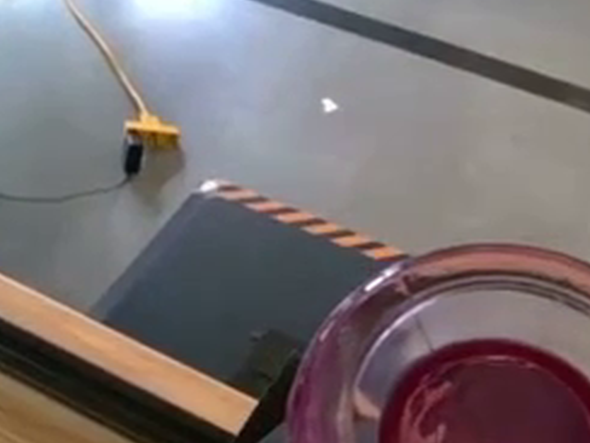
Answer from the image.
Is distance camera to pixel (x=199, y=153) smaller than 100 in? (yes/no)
yes
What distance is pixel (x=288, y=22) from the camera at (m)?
2.000 m
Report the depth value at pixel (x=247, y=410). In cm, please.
37.1 cm
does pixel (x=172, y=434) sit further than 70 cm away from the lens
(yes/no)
no
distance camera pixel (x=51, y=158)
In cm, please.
175.5 cm
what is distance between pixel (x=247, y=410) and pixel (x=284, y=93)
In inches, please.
59.3 in
